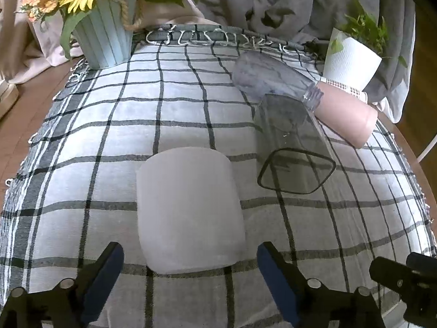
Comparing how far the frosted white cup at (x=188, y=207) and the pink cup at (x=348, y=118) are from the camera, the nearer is the frosted white cup.
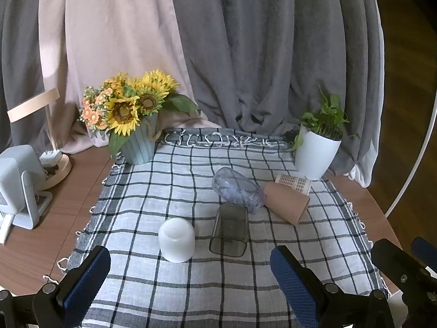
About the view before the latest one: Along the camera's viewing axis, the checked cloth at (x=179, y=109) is 232mm out.
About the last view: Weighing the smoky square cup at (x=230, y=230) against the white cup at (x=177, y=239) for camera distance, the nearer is the white cup.
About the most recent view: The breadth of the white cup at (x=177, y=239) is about 65mm.
